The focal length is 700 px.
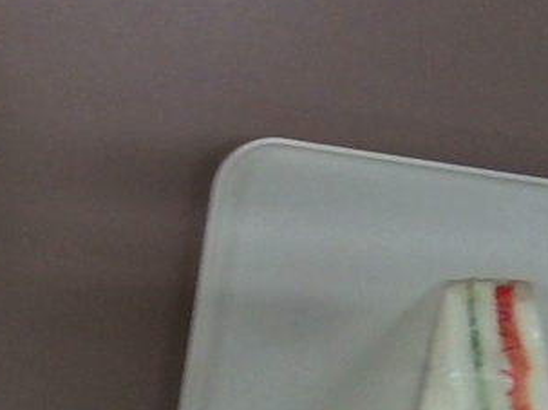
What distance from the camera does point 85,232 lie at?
41.3 centimetres

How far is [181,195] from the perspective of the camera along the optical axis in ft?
1.34

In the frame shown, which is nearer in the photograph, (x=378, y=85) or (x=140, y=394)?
(x=378, y=85)

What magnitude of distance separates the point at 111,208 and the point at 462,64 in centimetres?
21.4

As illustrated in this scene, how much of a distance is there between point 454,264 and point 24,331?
265 millimetres

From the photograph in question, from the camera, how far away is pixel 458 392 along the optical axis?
0.42 meters

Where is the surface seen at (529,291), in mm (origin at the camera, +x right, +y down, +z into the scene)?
(147, 51, 428)

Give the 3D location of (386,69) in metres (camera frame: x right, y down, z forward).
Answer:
(0.060, -0.075, 0.399)

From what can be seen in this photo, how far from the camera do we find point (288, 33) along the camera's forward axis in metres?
0.39

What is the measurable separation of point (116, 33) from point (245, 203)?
0.397 ft

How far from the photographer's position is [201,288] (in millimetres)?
421

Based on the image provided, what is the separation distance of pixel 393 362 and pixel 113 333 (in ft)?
0.57

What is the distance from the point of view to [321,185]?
0.41 meters

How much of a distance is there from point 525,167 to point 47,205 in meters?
0.28

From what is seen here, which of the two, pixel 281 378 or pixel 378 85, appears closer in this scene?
pixel 378 85

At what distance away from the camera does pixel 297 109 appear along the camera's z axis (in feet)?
1.32

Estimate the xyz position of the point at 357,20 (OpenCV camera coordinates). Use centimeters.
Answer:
(4.4, -10.0, 39.3)

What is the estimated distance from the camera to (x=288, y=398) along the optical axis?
1.442 ft

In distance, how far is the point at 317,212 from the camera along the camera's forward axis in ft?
1.36

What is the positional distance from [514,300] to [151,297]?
0.697 feet
